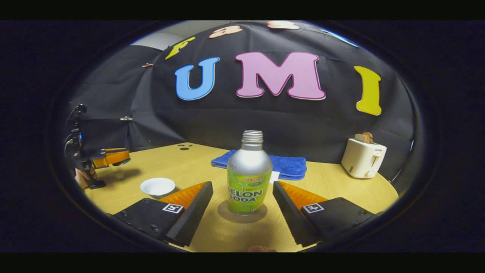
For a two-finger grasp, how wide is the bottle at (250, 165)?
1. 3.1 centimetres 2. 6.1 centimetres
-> 2. 6.1 centimetres
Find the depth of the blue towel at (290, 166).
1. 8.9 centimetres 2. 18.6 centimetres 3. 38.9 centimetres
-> 3. 38.9 centimetres
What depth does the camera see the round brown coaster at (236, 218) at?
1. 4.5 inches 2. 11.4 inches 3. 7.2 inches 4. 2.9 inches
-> 3. 7.2 inches
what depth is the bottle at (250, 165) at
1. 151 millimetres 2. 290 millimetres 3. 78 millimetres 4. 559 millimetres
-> 1. 151 millimetres
